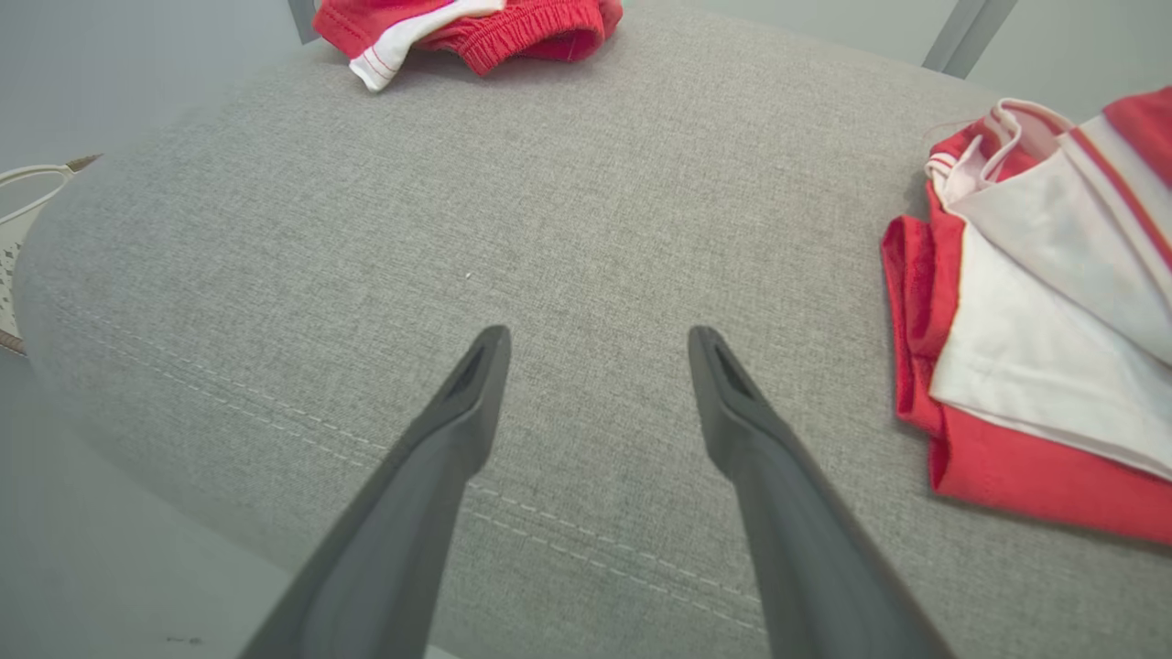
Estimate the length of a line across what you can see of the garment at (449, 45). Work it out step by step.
Physical size ≈ 15.0 cm
Opposite edges: (335, 45), (599, 45)
Size in the image = 599 - 335 = 264 px
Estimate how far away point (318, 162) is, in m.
0.20
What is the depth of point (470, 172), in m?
0.20
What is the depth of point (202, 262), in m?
0.17
